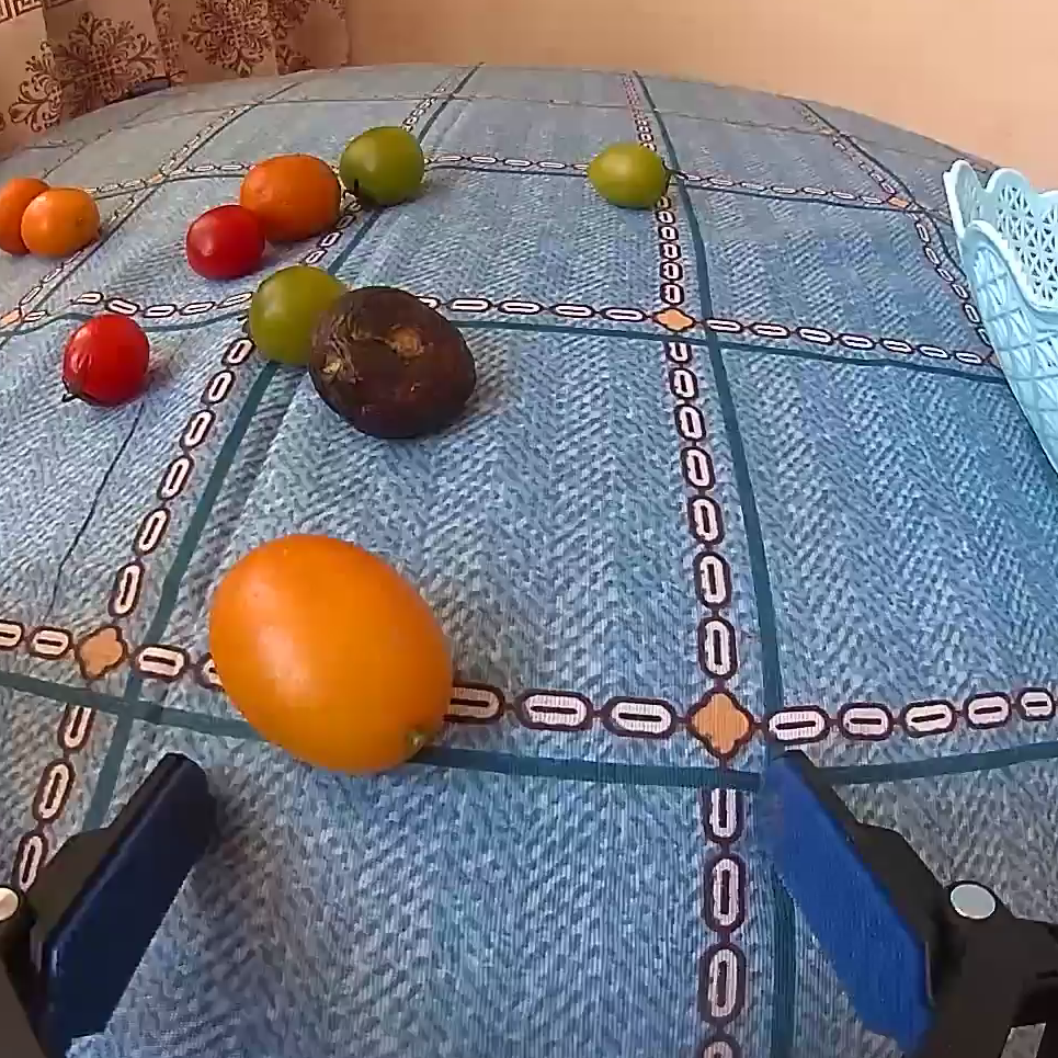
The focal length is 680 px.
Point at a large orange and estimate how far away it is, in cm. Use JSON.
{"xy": [330, 652], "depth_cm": 9.8}
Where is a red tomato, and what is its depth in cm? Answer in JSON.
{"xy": [105, 356], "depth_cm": 16.7}
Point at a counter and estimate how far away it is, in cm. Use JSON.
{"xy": [596, 952], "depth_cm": 9.6}
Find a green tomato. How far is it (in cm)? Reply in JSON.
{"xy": [383, 165], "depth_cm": 23.2}
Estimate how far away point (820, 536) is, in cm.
14.3
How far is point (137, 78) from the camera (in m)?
0.498
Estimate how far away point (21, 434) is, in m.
0.171
